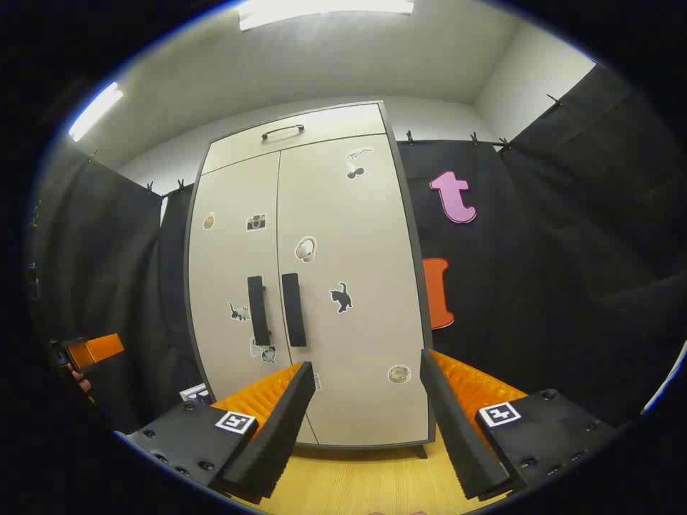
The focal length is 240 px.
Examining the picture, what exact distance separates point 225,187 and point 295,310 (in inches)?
14.70

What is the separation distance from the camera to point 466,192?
109.4 cm

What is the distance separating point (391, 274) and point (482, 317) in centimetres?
87.1

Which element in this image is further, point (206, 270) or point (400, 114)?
point (400, 114)

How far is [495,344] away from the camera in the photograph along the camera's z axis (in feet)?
2.955

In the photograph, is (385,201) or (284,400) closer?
(284,400)

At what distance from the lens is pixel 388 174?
430mm

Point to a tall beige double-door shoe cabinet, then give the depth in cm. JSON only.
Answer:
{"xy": [334, 286], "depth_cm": 40.6}

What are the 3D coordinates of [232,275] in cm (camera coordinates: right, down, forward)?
(-23.5, 4.2, 44.3)

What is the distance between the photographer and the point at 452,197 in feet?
3.606

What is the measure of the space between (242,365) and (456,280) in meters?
0.988

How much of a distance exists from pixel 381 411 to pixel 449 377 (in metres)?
0.360

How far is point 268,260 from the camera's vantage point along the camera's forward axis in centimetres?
43.8

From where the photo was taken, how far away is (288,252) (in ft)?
1.422

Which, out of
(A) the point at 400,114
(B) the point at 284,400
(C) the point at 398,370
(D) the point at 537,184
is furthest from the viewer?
(A) the point at 400,114

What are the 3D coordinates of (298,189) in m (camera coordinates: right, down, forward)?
(-0.098, -0.163, 0.459)

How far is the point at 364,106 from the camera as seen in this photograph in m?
0.491

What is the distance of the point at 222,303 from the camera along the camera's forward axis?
436 millimetres

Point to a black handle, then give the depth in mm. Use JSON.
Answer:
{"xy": [283, 131], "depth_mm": 503}
